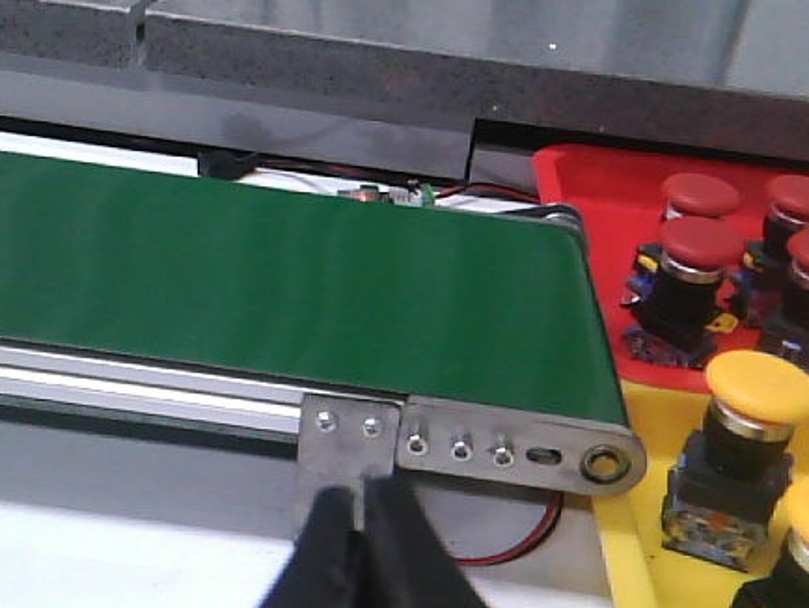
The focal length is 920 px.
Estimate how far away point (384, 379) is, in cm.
30.7
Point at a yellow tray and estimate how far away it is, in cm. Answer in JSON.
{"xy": [671, 597], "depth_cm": 33.1}
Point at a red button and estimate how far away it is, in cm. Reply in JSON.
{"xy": [701, 243], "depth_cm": 40.0}
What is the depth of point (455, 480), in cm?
37.0
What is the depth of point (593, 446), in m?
0.30
